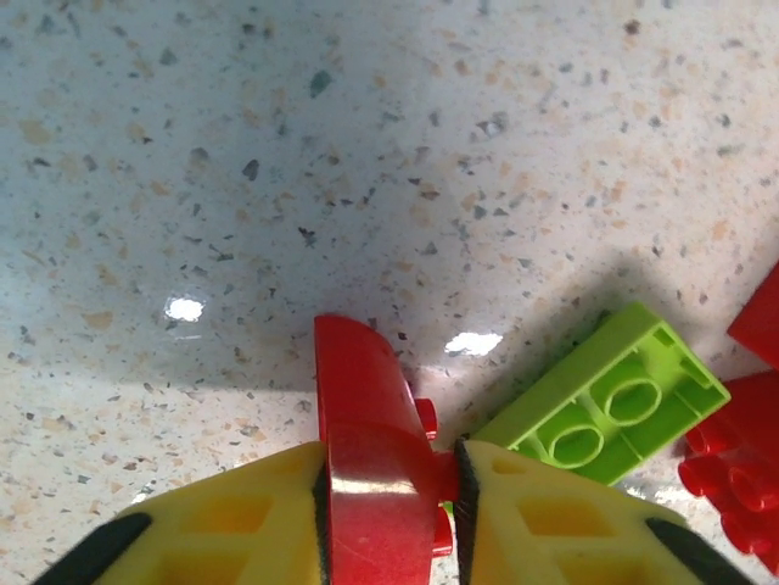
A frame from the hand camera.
What side-to-side motion aligns the claw with the small green brick, in meters?
Answer: Estimate: 0.052 m to the right.
From the wrist camera's point of view, how high or low is the small green brick relative to the gripper's aim, in meters?
Answer: 0.006 m up in the tool frame.
From the fingertips, how far forward (along the gripper axis) is the small green brick, in meters?
Answer: Estimated 0.017 m.
